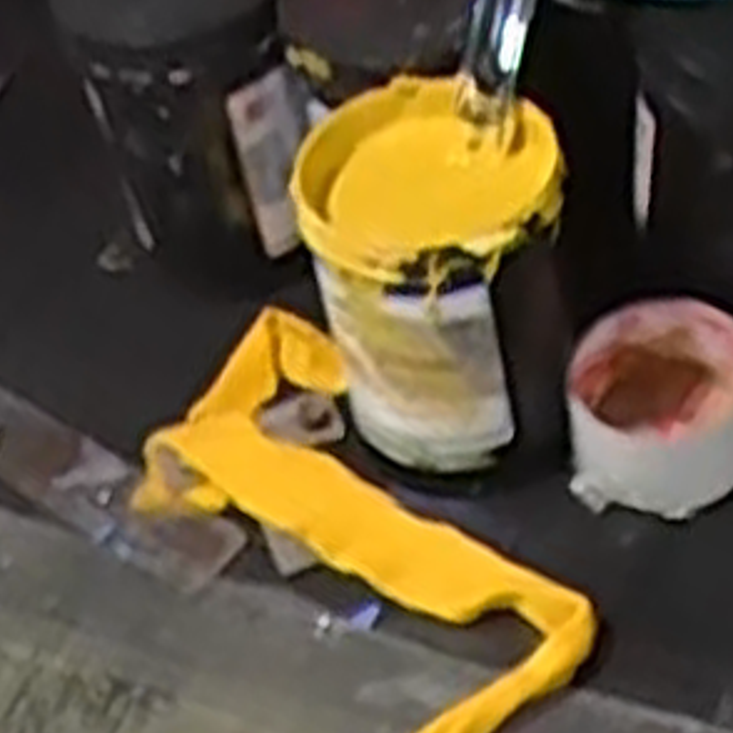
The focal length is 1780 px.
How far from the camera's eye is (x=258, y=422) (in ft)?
2.596

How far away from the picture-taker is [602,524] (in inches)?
29.48

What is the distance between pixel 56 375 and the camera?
2.813ft

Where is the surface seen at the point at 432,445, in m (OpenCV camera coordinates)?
(0.028, 0.033, 0.744)

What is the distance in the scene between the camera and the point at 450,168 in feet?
2.371

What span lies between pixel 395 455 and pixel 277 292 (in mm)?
135

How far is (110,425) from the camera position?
2.689 feet

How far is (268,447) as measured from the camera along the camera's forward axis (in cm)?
77.8

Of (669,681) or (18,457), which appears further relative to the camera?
(18,457)

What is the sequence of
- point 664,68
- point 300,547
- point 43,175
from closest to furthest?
point 664,68 → point 300,547 → point 43,175

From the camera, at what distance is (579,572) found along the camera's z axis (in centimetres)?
72.4

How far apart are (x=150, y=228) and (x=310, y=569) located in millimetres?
193

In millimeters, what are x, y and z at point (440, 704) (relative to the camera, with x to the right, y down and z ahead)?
(29, 134, 705)

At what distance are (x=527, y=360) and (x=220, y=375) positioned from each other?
0.164 metres

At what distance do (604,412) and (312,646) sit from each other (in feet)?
0.522

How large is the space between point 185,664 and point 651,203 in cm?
27.7

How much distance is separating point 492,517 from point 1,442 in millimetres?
232

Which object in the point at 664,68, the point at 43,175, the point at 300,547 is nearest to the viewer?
the point at 664,68

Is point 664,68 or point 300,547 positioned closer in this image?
point 664,68

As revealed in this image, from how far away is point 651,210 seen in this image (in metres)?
0.770

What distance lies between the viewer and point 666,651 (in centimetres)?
70.0

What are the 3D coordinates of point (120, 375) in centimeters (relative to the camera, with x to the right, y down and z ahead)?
(-11.5, 0.4, 84.5)

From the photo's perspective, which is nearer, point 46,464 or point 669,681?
point 669,681
